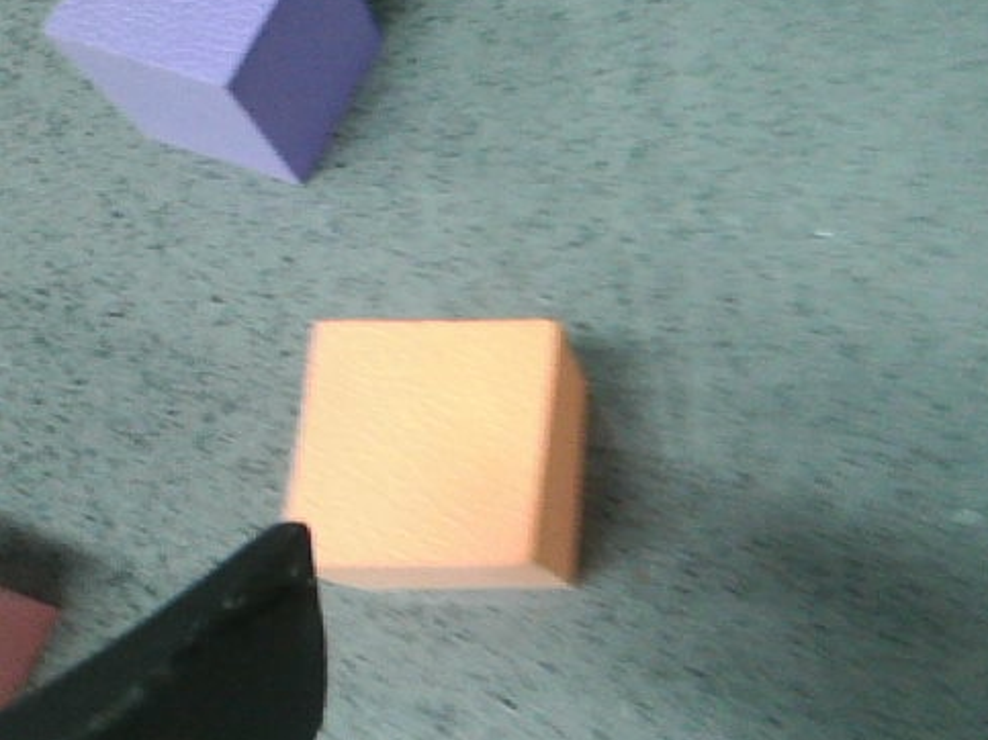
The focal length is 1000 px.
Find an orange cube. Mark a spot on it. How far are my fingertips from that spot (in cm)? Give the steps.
Where the fingertips would meet: pixel (669, 583), depth ≈ 11.7 cm
Orange cube: pixel (436, 446), depth ≈ 23.6 cm
Ahead = object depth − fingertip depth = 23.6 − 11.7 = 11.9 cm
Right of the fingertips ≈ -5.1 cm
Down from the fingertips ≈ 0.1 cm
Distance = √(ahead² + right² + down²) = √(11.9² + (-5.1)² + 0.1²) = 12.9 cm
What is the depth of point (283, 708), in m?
0.101
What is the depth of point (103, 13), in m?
0.287
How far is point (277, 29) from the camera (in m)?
0.289
